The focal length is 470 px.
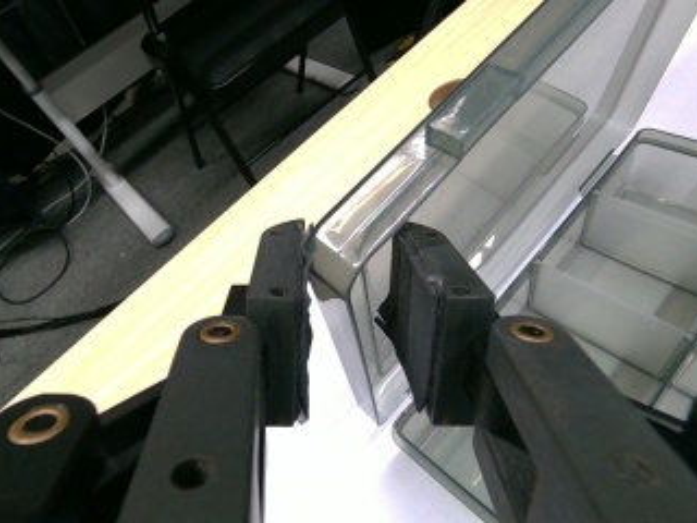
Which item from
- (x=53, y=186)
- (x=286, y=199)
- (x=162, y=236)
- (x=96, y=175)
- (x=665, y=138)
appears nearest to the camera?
(x=665, y=138)

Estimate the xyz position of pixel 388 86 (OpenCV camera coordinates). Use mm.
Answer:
(35, -157, 425)

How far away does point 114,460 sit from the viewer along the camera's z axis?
0.062m

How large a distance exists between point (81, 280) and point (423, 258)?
56.42 inches

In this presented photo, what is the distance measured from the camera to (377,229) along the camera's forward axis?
0.343ft

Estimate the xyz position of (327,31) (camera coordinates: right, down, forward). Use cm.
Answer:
(-7.9, -85.2, 174.6)

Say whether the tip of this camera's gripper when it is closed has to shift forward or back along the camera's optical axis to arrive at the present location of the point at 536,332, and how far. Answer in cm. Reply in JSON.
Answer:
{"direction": "back", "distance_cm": 3.5}

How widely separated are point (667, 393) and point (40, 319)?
1441 mm

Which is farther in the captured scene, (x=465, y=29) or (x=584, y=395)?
(x=465, y=29)

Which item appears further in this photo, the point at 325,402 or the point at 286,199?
the point at 286,199

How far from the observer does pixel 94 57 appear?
128.0 cm

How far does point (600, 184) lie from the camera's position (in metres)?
0.234

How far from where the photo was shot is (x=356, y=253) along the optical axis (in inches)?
4.01

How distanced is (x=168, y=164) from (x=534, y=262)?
150.8cm

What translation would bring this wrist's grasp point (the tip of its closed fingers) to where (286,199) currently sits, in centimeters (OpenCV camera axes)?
(-5.2, -5.1, 25.8)

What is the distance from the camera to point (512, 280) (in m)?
0.221

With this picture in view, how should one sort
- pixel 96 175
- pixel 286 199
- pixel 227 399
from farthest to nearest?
1. pixel 96 175
2. pixel 286 199
3. pixel 227 399

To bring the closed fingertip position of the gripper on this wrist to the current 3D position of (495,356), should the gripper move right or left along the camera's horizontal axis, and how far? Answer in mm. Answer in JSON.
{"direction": "right", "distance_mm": 20}

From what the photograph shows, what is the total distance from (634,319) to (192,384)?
18.9 centimetres

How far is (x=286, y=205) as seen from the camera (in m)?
0.366

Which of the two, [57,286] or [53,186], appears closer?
[57,286]

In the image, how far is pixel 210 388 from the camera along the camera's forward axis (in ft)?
0.205

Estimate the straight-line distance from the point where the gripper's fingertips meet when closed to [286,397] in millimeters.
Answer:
38

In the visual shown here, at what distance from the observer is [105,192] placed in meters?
1.512

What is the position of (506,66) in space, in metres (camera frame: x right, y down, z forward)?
(0.039, -0.048, 0.119)

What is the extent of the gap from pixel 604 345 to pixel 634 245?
0.053 metres

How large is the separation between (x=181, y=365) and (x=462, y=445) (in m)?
0.180
